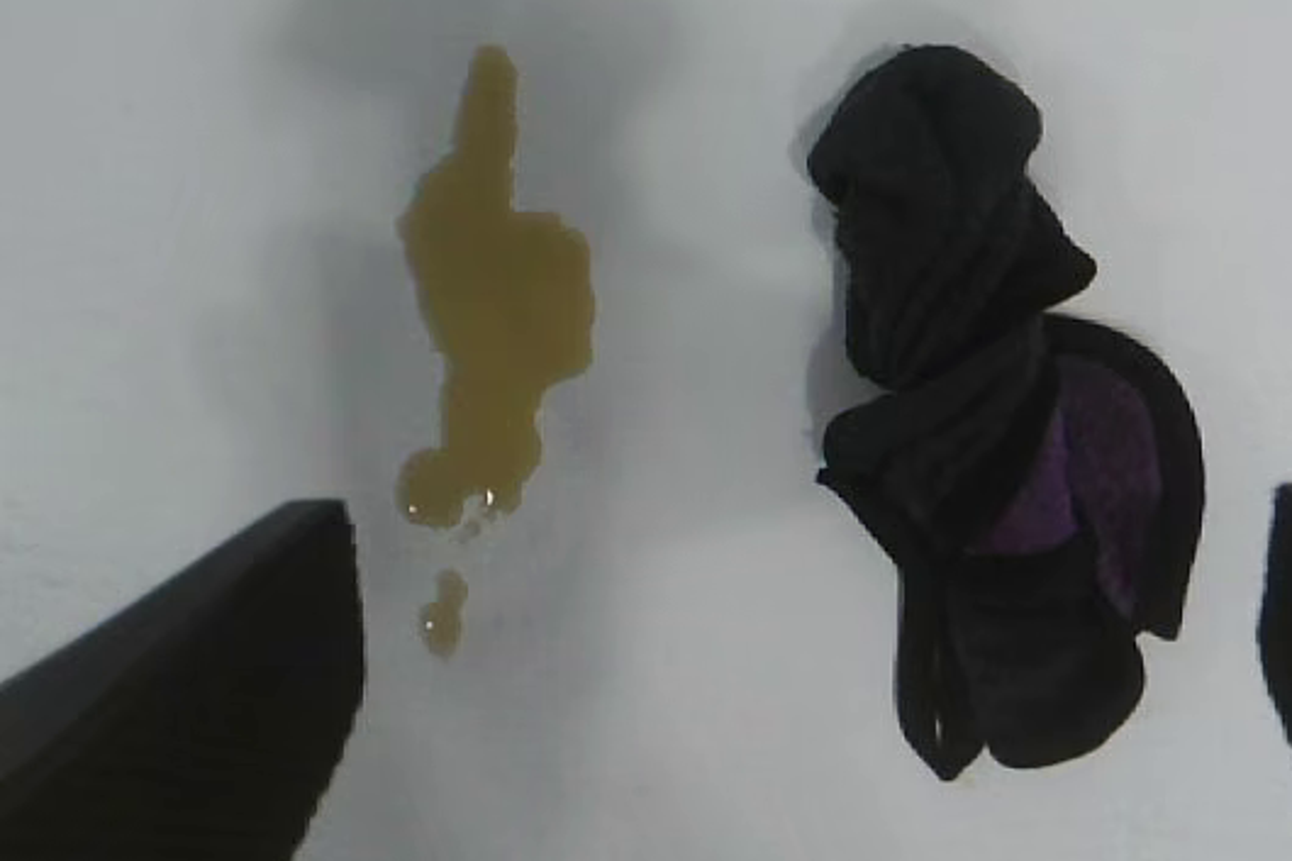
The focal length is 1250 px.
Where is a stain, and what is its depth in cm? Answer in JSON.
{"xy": [500, 276], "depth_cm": 29.4}
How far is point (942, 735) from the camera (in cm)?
24.3
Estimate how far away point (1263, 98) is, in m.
0.258
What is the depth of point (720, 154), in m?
0.285
